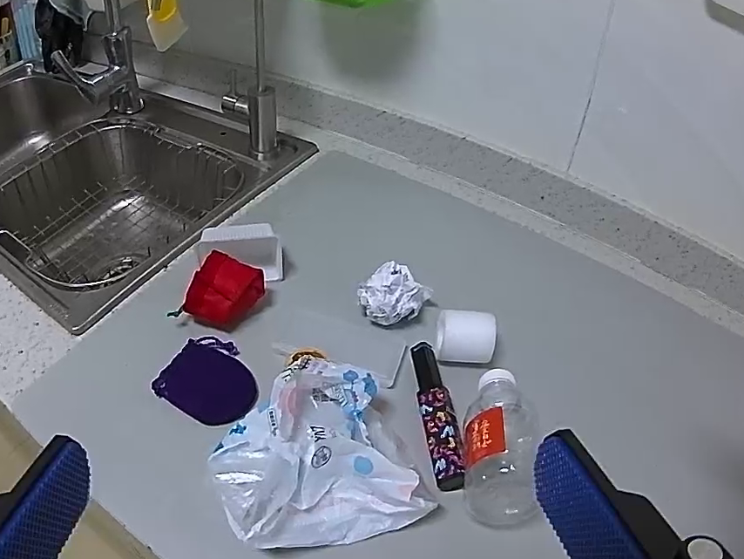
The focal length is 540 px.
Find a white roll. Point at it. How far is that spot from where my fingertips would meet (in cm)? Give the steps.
Where the fingertips would meet: at (307, 430), depth ≈ 13.1 cm
White roll: at (465, 336), depth ≈ 42.6 cm
Forward = object depth − fingertip depth = 42.6 − 13.1 = 29.5 cm
Right of the fingertips ≈ 12.9 cm
Down from the fingertips ≈ 0.3 cm
Straight-line distance = √(forward² + right² + down²) = √(29.5² + 12.9² + 0.3²) = 32.2 cm
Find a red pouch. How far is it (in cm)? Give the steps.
Location: (223, 289)
Opposite edges: (205, 324), (241, 263)
Size in the image = √((241 − 205)² + (324 − 263)²) = 71 px
Physical size ≈ 6.2 cm
Depth = focal length × physical size ÷ size in the image = 540 × 6.2 ÷ 71 = 47.2 cm
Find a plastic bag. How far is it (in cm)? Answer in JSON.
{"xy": [300, 473], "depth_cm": 33.8}
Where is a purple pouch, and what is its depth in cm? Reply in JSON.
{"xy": [209, 384], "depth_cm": 42.5}
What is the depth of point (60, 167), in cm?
73.5
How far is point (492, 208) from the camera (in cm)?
61.2
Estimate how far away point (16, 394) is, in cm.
41.5
